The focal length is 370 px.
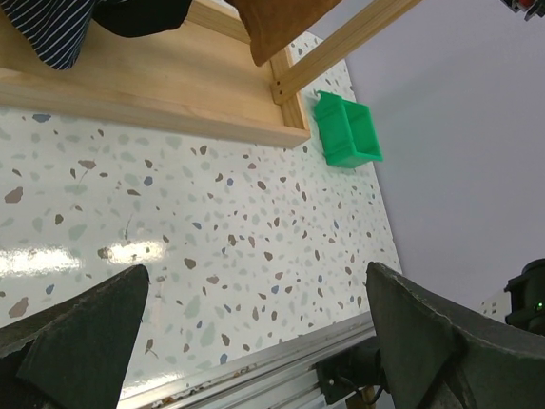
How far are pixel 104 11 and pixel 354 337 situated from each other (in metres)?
0.664

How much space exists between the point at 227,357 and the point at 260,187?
0.945ft

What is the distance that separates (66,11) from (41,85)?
0.335 feet

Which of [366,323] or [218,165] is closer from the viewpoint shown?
[218,165]

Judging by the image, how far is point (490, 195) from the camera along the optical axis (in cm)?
79.7

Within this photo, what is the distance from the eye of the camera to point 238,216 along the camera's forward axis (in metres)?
0.611

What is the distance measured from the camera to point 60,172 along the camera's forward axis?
1.445 feet

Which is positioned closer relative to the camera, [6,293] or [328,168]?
[6,293]

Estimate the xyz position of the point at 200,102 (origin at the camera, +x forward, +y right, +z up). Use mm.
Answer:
(618, -120, 170)

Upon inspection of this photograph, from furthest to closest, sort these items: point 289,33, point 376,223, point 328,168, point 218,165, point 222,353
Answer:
point 376,223
point 328,168
point 218,165
point 222,353
point 289,33

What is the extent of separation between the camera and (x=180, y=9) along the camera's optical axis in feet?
1.271

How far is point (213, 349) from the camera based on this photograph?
51.0 cm

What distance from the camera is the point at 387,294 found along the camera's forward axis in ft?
0.393

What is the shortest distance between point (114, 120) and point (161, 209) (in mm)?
135

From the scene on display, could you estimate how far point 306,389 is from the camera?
0.600 meters

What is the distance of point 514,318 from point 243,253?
373mm

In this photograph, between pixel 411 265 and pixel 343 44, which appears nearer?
pixel 343 44

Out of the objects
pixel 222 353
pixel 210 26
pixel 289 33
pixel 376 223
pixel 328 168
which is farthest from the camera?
pixel 376 223

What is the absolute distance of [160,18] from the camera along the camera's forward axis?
15.21 inches

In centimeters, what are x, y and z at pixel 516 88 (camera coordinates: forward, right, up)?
(76.4, 51.4, 24.3)

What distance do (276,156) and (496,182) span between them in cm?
48.2

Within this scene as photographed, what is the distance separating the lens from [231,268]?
570 millimetres

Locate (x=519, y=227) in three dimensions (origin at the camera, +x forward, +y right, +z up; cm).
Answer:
(75.5, 51.4, -4.8)
